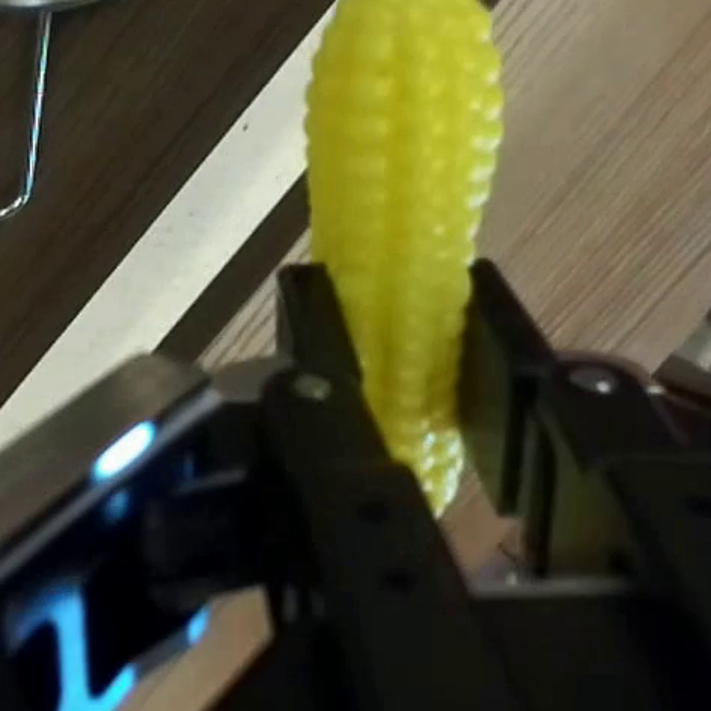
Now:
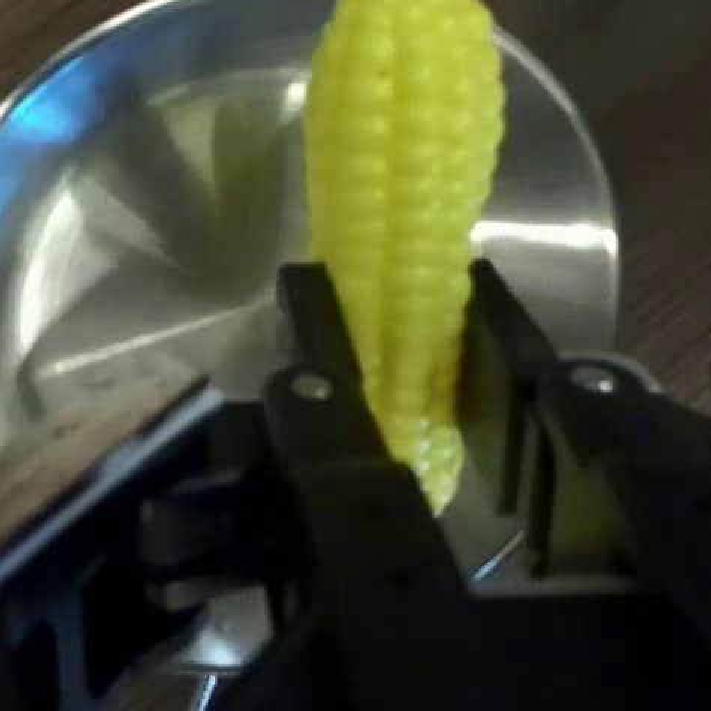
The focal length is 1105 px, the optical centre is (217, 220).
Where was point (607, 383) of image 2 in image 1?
on the gripper
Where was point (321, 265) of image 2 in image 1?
on the gripper
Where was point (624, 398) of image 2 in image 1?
on the gripper
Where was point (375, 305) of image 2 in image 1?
moved
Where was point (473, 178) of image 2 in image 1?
moved
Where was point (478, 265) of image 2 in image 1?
on the gripper
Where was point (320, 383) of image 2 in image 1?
on the gripper
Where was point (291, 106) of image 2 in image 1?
out of view
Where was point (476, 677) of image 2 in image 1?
on the gripper
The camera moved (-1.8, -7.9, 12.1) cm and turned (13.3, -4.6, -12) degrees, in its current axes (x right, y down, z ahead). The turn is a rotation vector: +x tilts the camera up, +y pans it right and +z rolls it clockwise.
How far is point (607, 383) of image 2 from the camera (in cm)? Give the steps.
Match in image 1: it moves with the camera, so can't triangulate
Depth by eye: about 12.8 cm
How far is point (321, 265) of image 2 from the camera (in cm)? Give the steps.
Match in image 1: it moves with the camera, so can't triangulate
Depth by eye: about 16.2 cm
